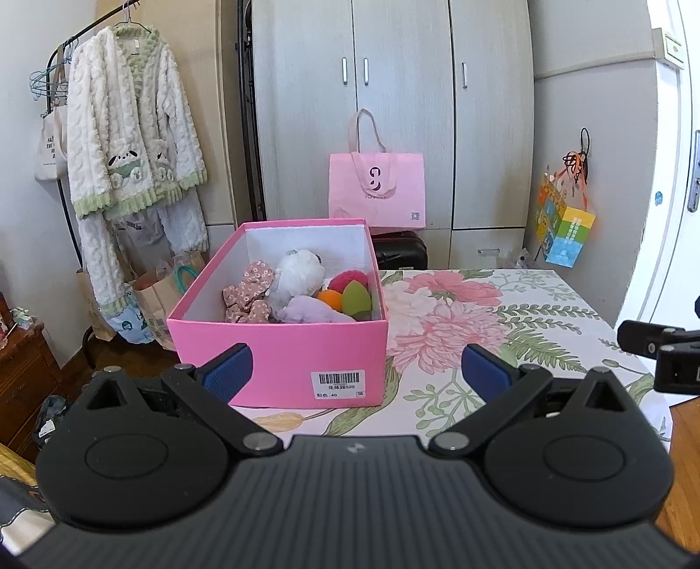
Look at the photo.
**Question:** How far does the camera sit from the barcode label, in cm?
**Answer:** 29.9

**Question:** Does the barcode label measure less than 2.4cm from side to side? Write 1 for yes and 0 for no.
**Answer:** 0

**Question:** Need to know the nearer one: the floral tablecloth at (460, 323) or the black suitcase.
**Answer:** floral tablecloth

